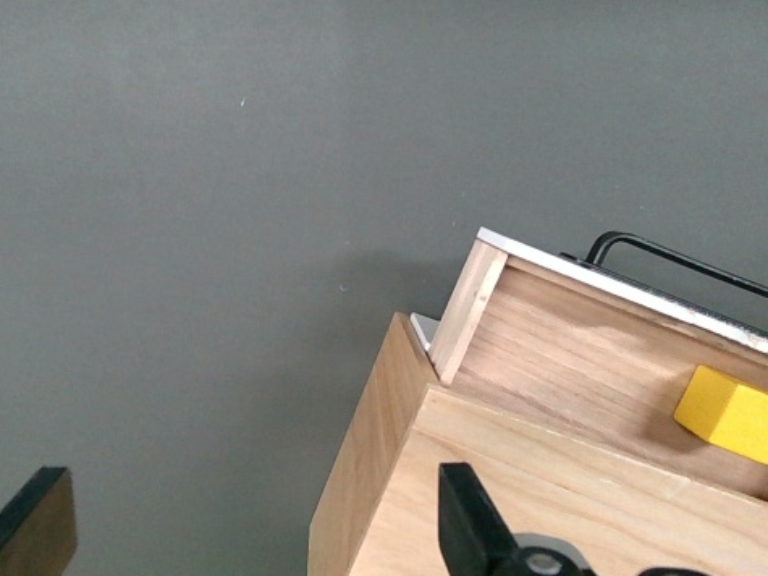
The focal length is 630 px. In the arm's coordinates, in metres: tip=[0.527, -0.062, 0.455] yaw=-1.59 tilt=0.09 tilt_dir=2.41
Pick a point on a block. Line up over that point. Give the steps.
Block: at (733, 415)
Where the gripper would land: (315, 258)
Offset right in the picture ≈ 0.310 m
Offset up in the picture ≈ -0.095 m
Picture right, in the arm's axes = (cos(yaw), sin(yaw)) = (cos(-1.59), sin(-1.59)) = (-0.019, -1.000)
Picture up, in the arm's axes = (-sin(yaw), cos(yaw)) = (1.000, -0.019)
Move = offset right × picture right + offset up × picture up = 0.310 × (-0.019, -1.000) + (-0.095) × (1.000, -0.019) = (-0.101, -0.308) m
New position = tip + move = (0.527, -0.062) + (-0.101, -0.308) = (0.426, -0.370) m
Distance to move = √((-0.101)² + (-0.308)²) = 0.324 m
Already lined up (within 0.02 m)? 0.324 ≥ 0.02, so no
